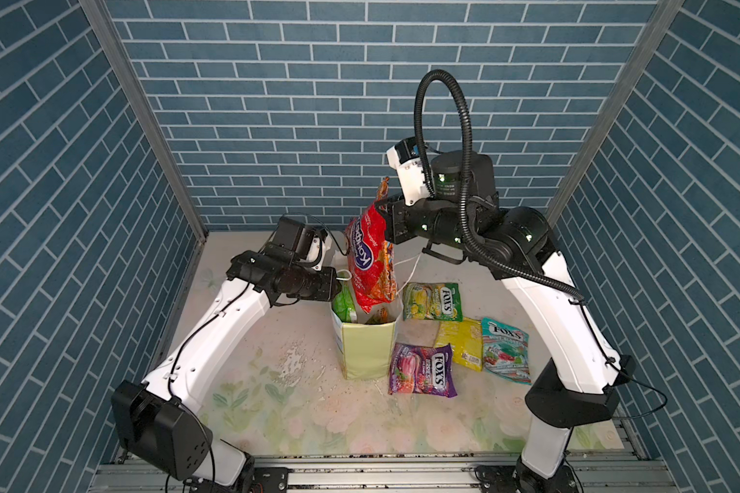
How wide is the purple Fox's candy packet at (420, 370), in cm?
15.6
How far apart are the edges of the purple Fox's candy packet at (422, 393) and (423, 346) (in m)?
0.120
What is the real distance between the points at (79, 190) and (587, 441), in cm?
123.2
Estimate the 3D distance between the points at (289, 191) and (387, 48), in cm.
50.3
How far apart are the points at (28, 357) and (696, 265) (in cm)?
124.3
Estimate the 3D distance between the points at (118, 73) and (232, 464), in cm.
89.0
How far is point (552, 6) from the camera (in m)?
0.760
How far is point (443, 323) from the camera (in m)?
0.987
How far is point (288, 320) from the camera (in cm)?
100.4
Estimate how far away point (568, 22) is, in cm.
78.7
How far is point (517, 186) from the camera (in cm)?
112.9
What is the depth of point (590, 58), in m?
0.846
